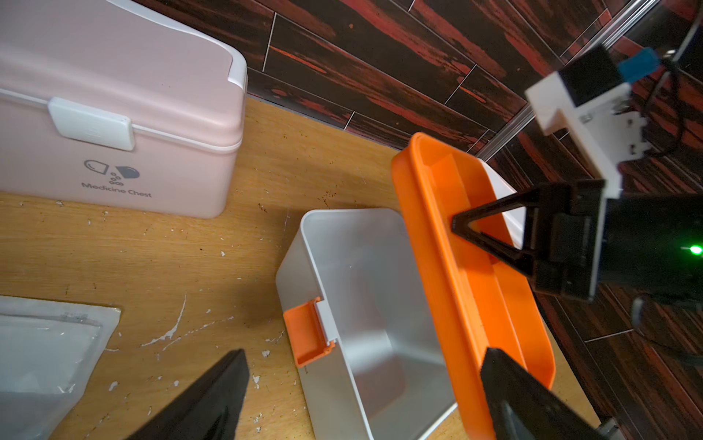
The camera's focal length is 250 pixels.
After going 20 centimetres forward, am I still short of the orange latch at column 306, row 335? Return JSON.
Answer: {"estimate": false}
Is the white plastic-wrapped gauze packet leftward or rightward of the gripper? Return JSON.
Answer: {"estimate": "left"}
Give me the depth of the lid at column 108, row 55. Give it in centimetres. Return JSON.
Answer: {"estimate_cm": 20.8}
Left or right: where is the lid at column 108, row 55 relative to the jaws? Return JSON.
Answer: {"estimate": "left"}
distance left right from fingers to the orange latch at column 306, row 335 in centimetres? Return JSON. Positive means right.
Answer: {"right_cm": -4.7}
